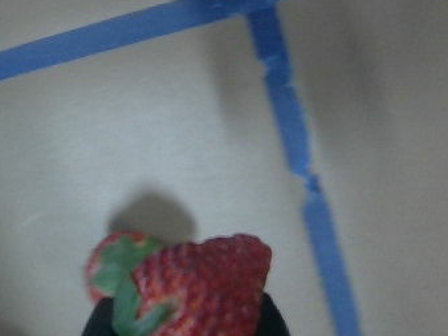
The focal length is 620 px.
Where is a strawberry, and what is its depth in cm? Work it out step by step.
Position in the image: (188, 303)
Edge pixels: (115, 294), (258, 323)
Apparent span = √((258 - 115)² + (323 - 294)²) = 146 px
Real span ≈ 3.2 cm
Distance from the camera = focal length × real span / apparent span = 620 × 3.2 / 146 = 13.6 cm
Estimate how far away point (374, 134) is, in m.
0.195
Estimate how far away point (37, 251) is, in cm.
23.8
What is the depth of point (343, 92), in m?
0.193
